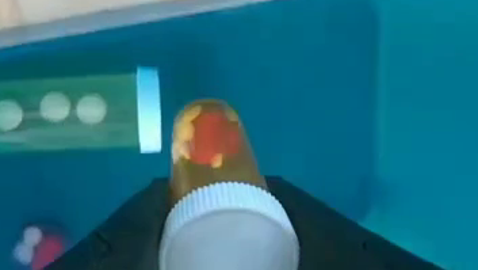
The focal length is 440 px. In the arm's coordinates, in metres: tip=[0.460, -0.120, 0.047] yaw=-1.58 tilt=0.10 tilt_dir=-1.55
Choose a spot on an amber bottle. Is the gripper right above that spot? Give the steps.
Amber bottle: at (210, 144)
Spot straight below the gripper: (219, 193)
Gap right in the image ≈ -0.004 m
Gap up in the image ≈ 0.017 m
Image right, in the arm's axes = (cos(yaw), sin(yaw)) = (cos(-1.58), sin(-1.58)) = (-0.009, -1.000)
Image up, in the arm's axes = (-sin(yaw), cos(yaw)) = (1.000, -0.009)
Move = gap right · image right + gap up · image up = -0.004 · (-0.009, -1.000) + 0.017 · (1.000, -0.009) = (0.017, 0.004) m
Target = tip + move = (0.460, -0.120) + (0.017, 0.004) = (0.477, -0.116) m
Length of the move = √(0.017² + 0.004²) = 0.017 m
Lined up (within 0.02 m)? 0.017 < 0.02, so yes
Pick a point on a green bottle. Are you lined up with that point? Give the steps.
Green bottle: at (56, 113)
Spot straight below the gripper: (219, 193)
Gap right in the image ≈ -0.046 m
Gap up in the image ≈ 0.008 m
Image right, in the arm's axes = (cos(yaw), sin(yaw)) = (cos(-1.58), sin(-1.58)) = (-0.009, -1.000)
Image up, in the arm's axes = (-sin(yaw), cos(yaw)) = (1.000, -0.009)
Move = gap right · image right + gap up · image up = -0.046 · (-0.009, -1.000) + 0.008 · (1.000, -0.009) = (0.008, 0.046) m
Target = tip + move = (0.460, -0.120) + (0.008, 0.046) = (0.468, -0.074) m
Length of the move = √(0.008² + 0.046²) = 0.047 m
Lined up (within 0.02 m)? 0.047 ≥ 0.02, so no
